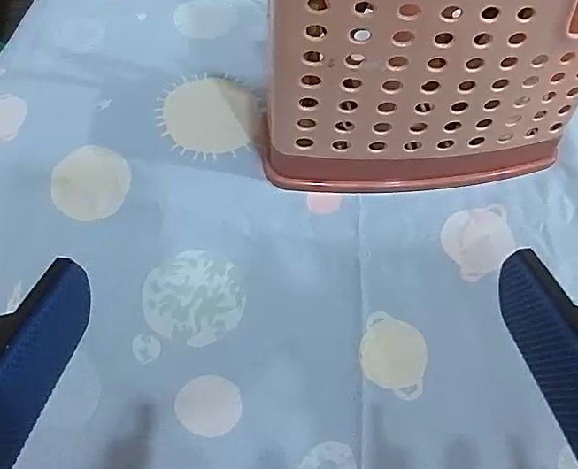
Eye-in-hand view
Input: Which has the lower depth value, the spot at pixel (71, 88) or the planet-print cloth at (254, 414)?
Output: The planet-print cloth at (254, 414)
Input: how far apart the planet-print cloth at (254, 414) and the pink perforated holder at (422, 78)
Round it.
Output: Approximately 17 centimetres
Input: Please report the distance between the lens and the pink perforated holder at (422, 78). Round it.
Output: Approximately 24 centimetres
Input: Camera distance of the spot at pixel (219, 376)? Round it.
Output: Approximately 25 centimetres
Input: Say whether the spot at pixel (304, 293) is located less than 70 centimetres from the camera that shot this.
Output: Yes
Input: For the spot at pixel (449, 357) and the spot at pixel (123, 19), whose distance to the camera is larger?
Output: The spot at pixel (123, 19)
